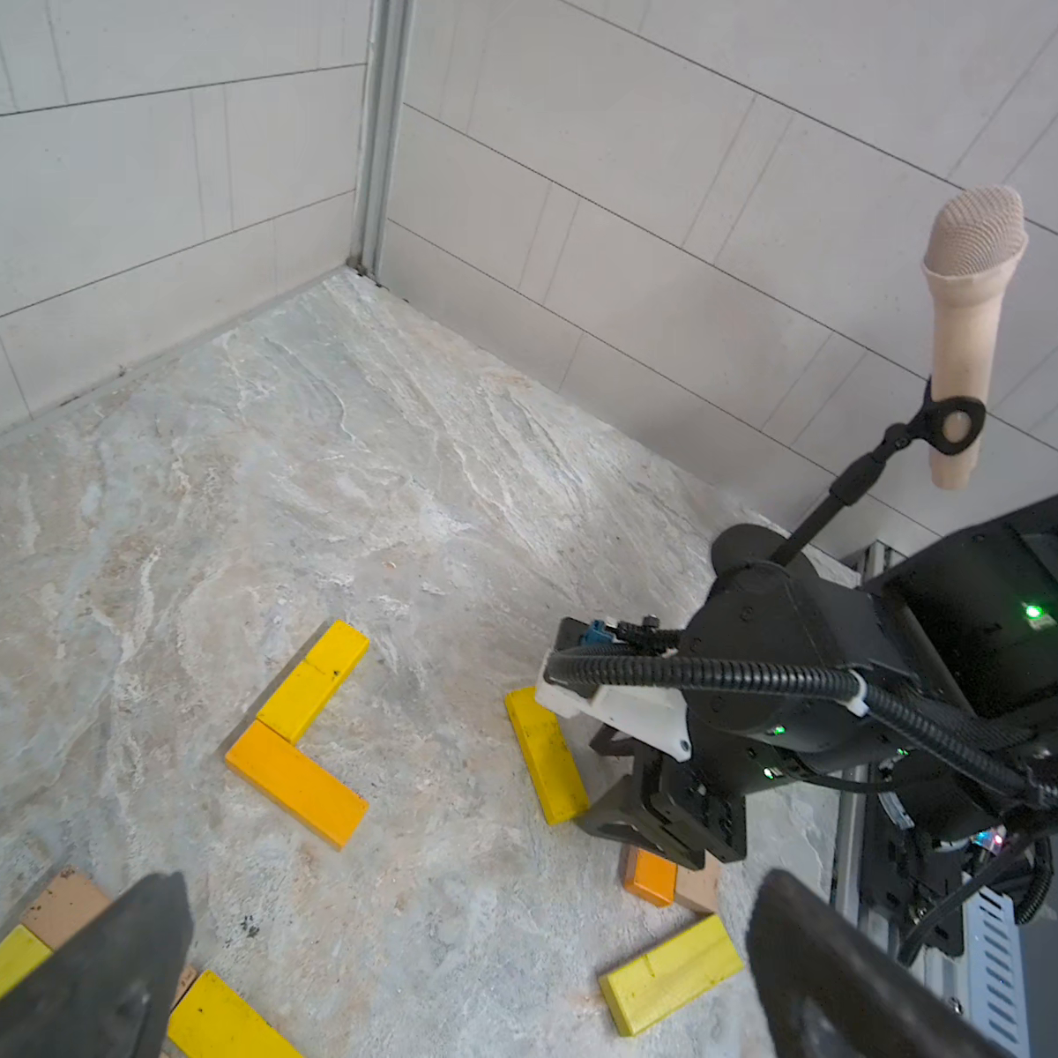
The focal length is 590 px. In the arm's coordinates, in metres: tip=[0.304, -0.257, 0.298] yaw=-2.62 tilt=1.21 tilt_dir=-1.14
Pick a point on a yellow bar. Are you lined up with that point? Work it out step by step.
Yellow bar: at (219, 1026)
Going straight down, the gripper lands at: (342, 1046)
Gap right in the image ≈ -0.061 m
Gap up in the image ≈ 0.005 m
Image right, in the arm's axes = (cos(yaw), sin(yaw)) = (cos(-2.62), sin(-2.62)) = (-0.867, -0.498)
Image up, in the arm's axes = (-sin(yaw), cos(yaw)) = (0.498, -0.867)
Move = gap right × image right + gap up × image up = -0.061 × (-0.867, -0.498) + 0.005 × (0.498, -0.867) = (0.055, 0.026) m
New position = tip + move = (0.304, -0.257) + (0.055, 0.026) = (0.359, -0.231) m
Distance to move = √(0.055² + 0.026²) = 0.061 m
Lined up (within 0.02 m)? 0.061 ≥ 0.02, so no
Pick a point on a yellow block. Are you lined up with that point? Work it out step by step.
Yellow block: at (689, 964)
Going straight down, the gripper lands at: (342, 1046)
Gap right in the image ≈ 0.202 m
Gap up in the image ≈ 0.038 m
Image right, in the arm's axes = (cos(yaw), sin(yaw)) = (cos(-2.62), sin(-2.62)) = (-0.867, -0.498)
Image up, in the arm's axes = (-sin(yaw), cos(yaw)) = (0.498, -0.867)
Move = gap right × image right + gap up × image up = 0.202 × (-0.867, -0.498) + 0.038 × (0.498, -0.867) = (-0.156, -0.134) m
New position = tip + move = (0.304, -0.257) + (-0.156, -0.134) = (0.148, -0.391) m
Distance to move = √((-0.156)² + (-0.134)²) = 0.206 m
Lined up (within 0.02 m)? 0.206 ≥ 0.02, so no
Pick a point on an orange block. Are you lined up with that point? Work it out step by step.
Orange block: at (266, 758)
Going straight down, the gripper lands at: (342, 1046)
Gap right in the image ≈ -0.065 m
Gap up in the image ≈ 0.128 m
Image right, in the arm's axes = (cos(yaw), sin(yaw)) = (cos(-2.62), sin(-2.62)) = (-0.867, -0.498)
Image up, in the arm's axes = (-sin(yaw), cos(yaw)) = (0.498, -0.867)
Move = gap right × image right + gap up × image up = -0.065 × (-0.867, -0.498) + 0.128 × (0.498, -0.867) = (0.120, -0.079) m
New position = tip + move = (0.304, -0.257) + (0.120, -0.079) = (0.424, -0.336) m
Distance to move = √(0.120² + (-0.079)²) = 0.144 m
Lined up (within 0.02 m)? 0.144 ≥ 0.02, so no
